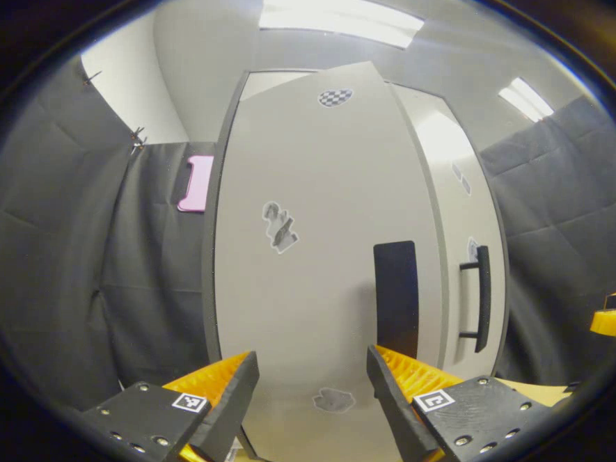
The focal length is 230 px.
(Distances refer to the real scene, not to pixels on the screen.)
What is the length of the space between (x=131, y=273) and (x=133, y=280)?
3.7 cm

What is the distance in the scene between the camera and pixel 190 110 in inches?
87.00

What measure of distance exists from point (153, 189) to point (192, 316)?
0.74 metres

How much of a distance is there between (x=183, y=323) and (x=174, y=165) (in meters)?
0.93

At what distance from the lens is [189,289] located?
0.82 metres

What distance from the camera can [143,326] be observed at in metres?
0.66

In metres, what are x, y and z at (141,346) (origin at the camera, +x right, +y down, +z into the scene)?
(-0.702, 0.536, 0.614)

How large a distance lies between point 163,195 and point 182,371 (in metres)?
0.95

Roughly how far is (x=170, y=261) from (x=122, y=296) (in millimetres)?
300

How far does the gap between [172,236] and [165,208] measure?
0.583ft

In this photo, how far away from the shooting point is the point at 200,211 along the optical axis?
1.00 metres

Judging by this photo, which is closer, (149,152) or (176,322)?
(176,322)

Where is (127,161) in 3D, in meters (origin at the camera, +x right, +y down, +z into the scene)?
(-1.014, -0.467, 0.886)

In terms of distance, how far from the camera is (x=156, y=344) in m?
0.65

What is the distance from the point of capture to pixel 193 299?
31.95 inches

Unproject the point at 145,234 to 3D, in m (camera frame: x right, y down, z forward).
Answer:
(-0.750, 0.009, 0.828)

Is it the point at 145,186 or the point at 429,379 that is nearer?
the point at 429,379

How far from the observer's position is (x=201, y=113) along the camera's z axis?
2.32m

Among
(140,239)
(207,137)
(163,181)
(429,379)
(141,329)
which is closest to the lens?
(429,379)

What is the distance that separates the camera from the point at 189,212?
97.4cm

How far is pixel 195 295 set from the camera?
82.4 centimetres

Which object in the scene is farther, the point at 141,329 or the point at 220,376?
the point at 141,329

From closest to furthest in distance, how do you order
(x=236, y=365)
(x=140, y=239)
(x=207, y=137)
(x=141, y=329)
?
1. (x=236, y=365)
2. (x=141, y=329)
3. (x=140, y=239)
4. (x=207, y=137)
